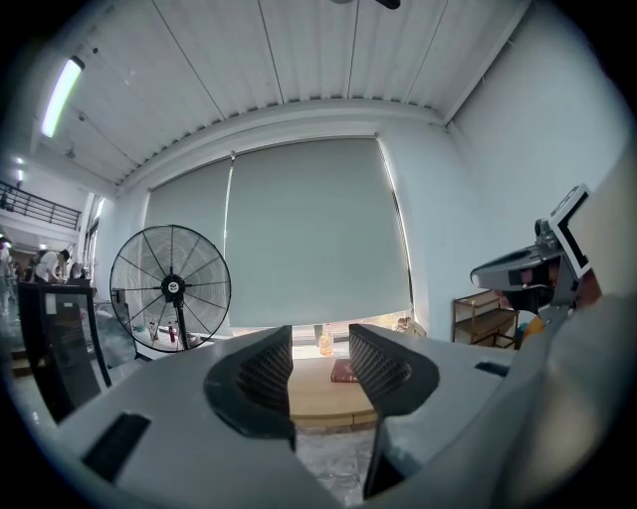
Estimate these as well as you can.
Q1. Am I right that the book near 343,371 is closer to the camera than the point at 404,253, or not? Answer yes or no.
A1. Yes

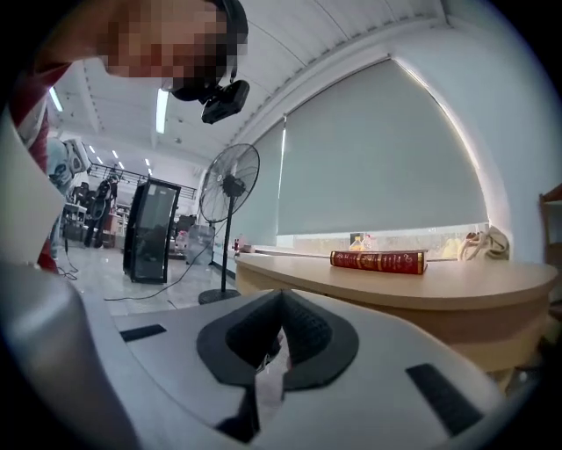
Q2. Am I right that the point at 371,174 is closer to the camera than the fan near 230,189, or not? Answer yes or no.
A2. Yes

